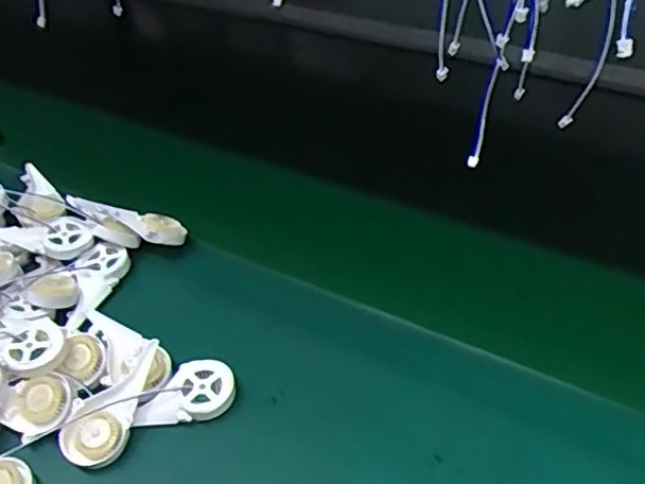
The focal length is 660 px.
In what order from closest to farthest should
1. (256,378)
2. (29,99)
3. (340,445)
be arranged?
(340,445)
(256,378)
(29,99)

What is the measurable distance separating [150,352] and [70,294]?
0.11 m

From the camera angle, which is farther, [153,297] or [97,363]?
[153,297]

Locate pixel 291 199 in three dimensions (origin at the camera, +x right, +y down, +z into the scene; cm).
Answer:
(-4.8, -6.6, 101.4)

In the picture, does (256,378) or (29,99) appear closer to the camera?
(256,378)

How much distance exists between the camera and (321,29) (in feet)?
3.34

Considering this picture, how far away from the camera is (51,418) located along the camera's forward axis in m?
0.47

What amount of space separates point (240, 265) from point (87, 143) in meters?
0.39

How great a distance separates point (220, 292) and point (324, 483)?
0.633 ft

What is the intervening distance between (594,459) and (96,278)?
0.41 meters

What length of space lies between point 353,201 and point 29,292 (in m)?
0.65

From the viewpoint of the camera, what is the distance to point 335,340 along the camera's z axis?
0.51 m

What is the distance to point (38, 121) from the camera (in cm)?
83.8

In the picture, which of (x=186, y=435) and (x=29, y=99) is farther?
(x=29, y=99)

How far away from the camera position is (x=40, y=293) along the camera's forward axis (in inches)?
21.03

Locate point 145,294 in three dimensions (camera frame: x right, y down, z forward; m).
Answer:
(-0.150, 0.045, 0.559)

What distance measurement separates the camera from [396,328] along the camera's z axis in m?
0.51

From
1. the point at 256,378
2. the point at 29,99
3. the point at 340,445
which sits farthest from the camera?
the point at 29,99

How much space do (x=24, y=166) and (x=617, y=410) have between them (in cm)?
59.1

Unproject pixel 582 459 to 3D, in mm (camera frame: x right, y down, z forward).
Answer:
(170, 141, 428)

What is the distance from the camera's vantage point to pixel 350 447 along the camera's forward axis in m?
0.45

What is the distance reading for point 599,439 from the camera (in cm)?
43.6

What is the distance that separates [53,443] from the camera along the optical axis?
0.46m
